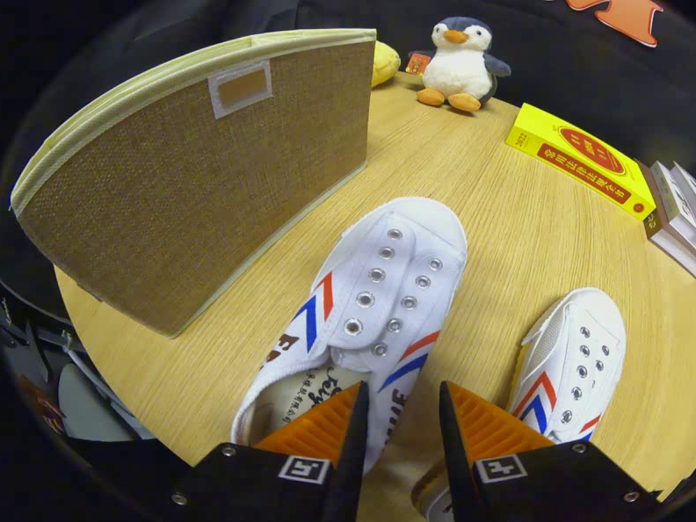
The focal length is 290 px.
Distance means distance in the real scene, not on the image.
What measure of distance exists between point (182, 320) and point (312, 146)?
0.581 feet

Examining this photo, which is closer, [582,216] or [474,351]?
[474,351]

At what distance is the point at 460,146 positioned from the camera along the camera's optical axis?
32.5 cm

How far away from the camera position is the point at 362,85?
191mm

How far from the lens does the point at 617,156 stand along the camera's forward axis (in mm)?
299

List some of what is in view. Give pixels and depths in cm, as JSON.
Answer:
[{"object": "storage box", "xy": [184, 199], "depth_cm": 13.8}, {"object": "yellow carton", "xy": [579, 167], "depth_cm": 28.4}, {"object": "bench", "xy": [518, 225], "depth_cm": 24.5}, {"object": "toy penguin", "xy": [458, 63], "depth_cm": 33.3}]

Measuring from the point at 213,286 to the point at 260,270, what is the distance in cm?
4.2

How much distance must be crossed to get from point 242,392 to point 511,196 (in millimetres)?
327

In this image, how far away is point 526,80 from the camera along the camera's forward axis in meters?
0.446

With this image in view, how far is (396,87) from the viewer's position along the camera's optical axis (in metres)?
0.453

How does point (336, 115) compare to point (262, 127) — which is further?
point (336, 115)

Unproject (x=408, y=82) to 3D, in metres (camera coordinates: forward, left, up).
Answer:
(0.474, -0.100, 0.423)

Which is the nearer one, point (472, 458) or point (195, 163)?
point (472, 458)

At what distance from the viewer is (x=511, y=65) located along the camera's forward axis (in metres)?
0.440

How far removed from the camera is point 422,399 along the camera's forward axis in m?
0.164

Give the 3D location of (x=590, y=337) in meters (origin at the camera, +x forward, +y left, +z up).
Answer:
(0.123, -0.144, -0.053)

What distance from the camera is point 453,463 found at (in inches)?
2.71

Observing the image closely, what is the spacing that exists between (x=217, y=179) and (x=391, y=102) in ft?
1.251
